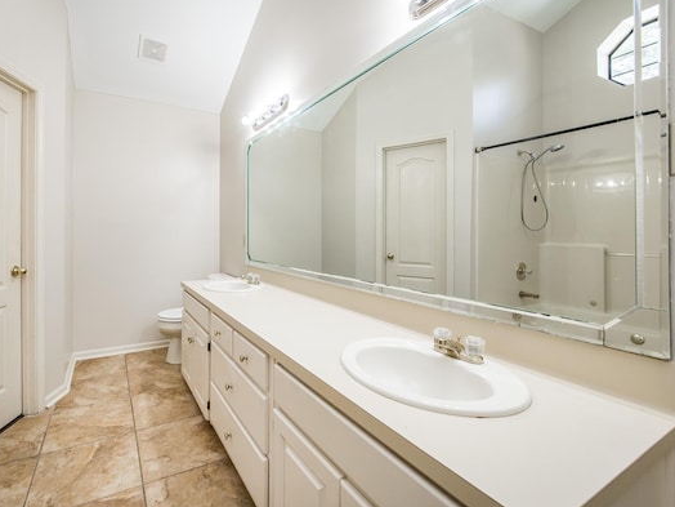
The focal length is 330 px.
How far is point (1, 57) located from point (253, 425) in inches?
90.0

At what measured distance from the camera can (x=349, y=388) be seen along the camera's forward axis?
0.80m

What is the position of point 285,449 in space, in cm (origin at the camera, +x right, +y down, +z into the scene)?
(-16, 60, 102)

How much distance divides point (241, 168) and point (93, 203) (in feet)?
4.61

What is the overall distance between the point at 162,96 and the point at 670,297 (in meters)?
3.79

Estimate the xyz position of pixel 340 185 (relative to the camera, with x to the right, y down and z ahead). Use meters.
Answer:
(0.01, -0.36, 1.71)

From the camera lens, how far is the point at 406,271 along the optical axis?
136 cm

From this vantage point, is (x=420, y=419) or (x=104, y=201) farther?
(x=104, y=201)

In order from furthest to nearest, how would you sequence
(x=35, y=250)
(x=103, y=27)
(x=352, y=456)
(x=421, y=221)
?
1. (x=103, y=27)
2. (x=35, y=250)
3. (x=421, y=221)
4. (x=352, y=456)

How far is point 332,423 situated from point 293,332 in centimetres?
48

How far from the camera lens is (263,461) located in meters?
1.16

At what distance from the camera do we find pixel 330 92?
174 cm

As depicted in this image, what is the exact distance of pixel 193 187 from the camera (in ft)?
11.2

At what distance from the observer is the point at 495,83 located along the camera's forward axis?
3.50 feet

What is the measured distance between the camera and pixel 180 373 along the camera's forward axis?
2.78 meters

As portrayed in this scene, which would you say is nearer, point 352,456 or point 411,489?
point 411,489

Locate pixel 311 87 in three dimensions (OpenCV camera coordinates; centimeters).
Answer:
(-16, -99, 195)

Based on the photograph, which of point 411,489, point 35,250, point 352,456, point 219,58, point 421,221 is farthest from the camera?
point 219,58

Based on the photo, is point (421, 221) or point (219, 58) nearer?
point (421, 221)

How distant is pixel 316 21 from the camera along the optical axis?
187 centimetres

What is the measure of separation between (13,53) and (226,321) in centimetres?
195

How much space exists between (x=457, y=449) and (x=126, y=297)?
341 centimetres

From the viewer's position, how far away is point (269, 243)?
96.4 inches
